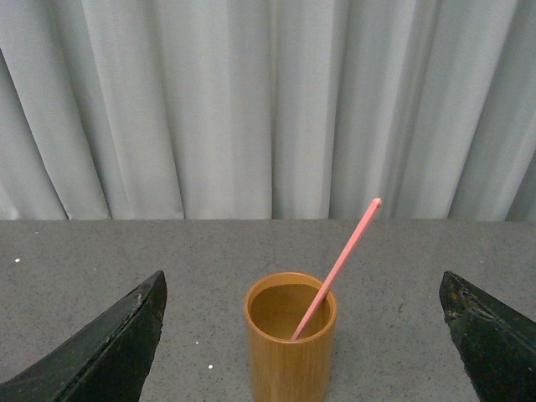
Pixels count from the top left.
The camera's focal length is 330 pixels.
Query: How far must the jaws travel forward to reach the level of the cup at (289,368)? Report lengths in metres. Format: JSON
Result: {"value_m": 0.097}
